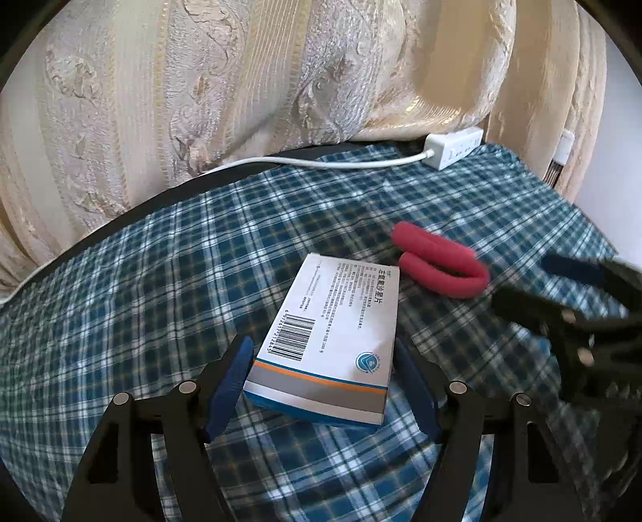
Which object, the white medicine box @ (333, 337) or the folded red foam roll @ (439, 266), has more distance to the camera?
the folded red foam roll
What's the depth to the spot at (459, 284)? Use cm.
15.4 centimeters
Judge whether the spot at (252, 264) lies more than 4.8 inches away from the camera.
yes
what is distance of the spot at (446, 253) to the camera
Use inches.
6.5 inches
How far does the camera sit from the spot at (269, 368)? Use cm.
10.1 centimeters
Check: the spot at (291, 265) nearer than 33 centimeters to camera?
yes
